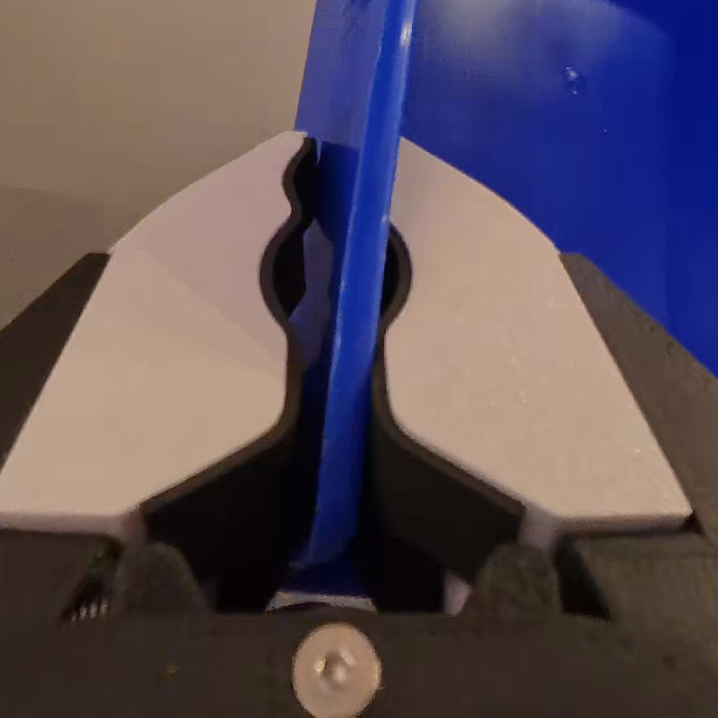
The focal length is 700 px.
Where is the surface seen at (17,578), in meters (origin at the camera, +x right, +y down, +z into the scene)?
(-0.029, 0.017, 0.063)

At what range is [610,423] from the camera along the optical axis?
7.6 cm

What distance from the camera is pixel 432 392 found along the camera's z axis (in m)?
0.08

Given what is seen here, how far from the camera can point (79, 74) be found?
0.34 m

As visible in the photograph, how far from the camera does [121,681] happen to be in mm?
55

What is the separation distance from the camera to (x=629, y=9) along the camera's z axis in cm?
23.1

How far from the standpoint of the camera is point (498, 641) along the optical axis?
0.06 metres

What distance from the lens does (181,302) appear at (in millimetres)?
85

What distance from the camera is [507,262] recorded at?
0.303 feet

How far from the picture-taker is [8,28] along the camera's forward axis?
33.2cm
